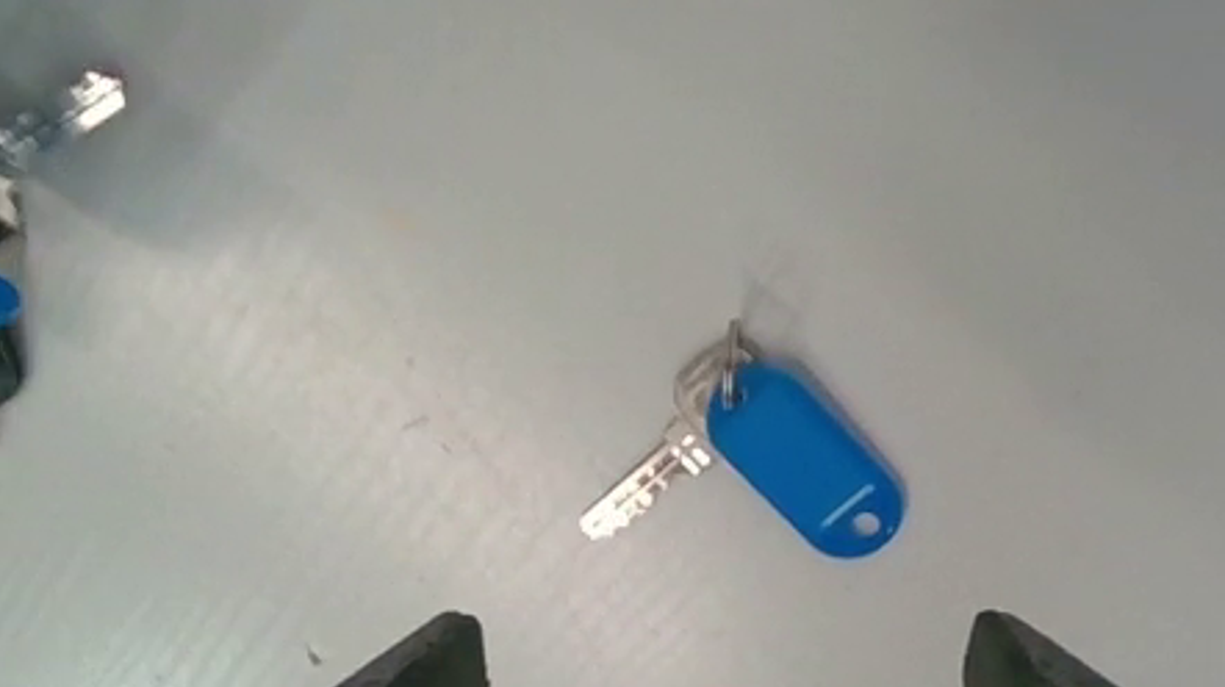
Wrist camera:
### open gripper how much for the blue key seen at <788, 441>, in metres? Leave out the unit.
0.022

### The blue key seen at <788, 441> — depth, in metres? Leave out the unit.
0.238

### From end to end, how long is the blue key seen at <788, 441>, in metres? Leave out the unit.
0.045

